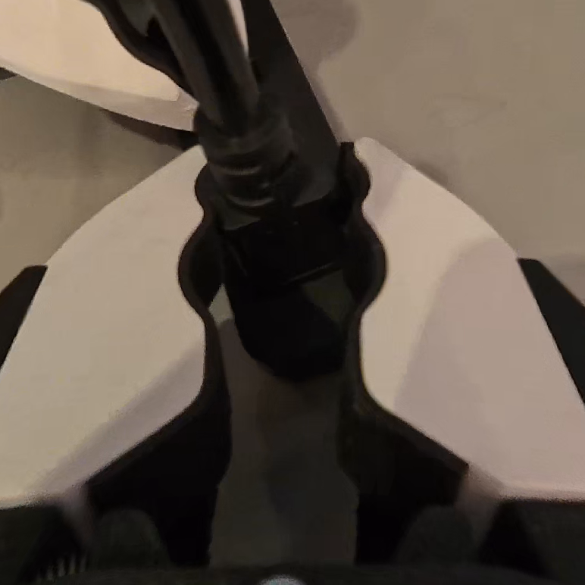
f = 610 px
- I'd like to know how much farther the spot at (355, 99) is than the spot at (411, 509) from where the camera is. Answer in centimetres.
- 10.0 cm.
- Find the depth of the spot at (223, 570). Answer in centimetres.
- 5.8 cm.
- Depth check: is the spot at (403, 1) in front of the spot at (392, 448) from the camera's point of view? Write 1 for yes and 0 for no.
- 0
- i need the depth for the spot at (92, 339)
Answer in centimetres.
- 8.4 cm.
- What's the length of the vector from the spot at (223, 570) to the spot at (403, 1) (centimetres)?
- 17.7 cm.
